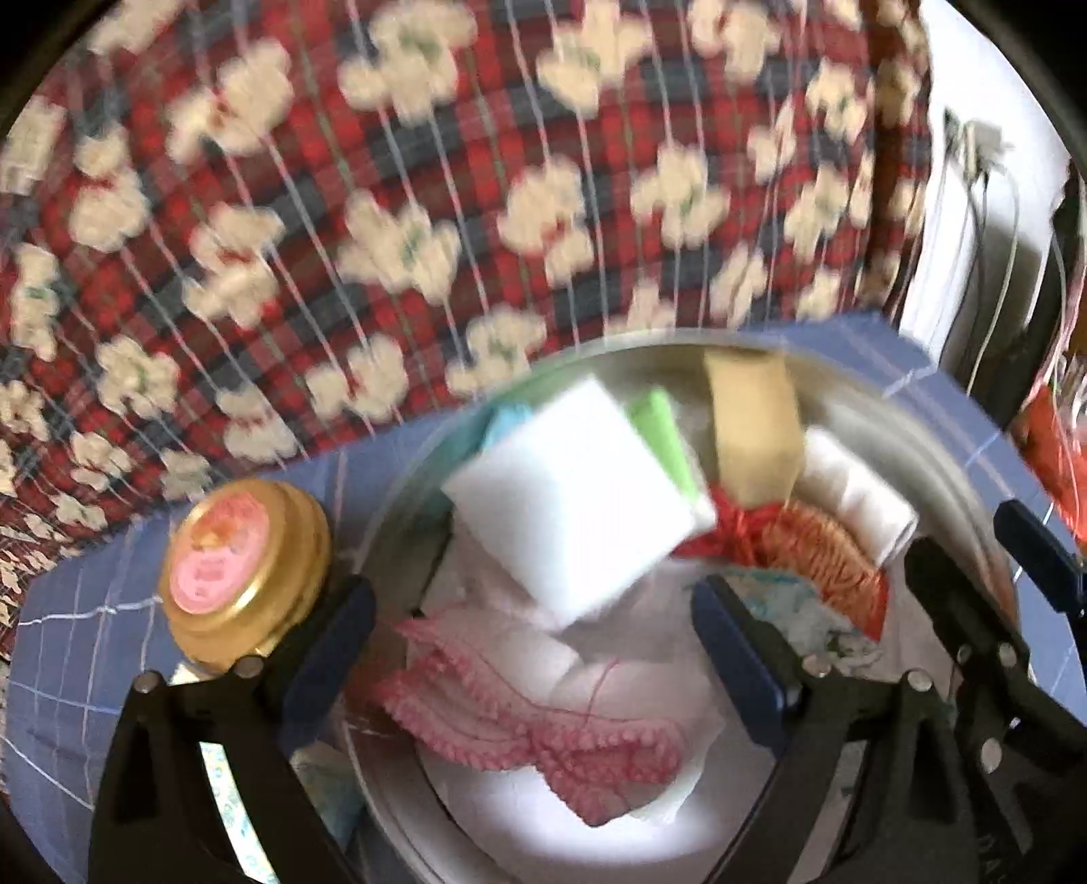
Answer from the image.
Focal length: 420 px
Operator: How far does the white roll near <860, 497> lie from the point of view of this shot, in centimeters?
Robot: 14.6 cm.
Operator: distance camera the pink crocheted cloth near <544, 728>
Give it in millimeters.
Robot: 104 mm.
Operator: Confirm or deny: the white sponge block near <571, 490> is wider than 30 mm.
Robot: Yes.
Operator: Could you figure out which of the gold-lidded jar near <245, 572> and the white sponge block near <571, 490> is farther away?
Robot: The gold-lidded jar.
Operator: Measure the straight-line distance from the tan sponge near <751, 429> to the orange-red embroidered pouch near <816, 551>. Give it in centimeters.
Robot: 6.1 cm.
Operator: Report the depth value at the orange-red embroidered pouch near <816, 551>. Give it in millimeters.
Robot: 137 mm.
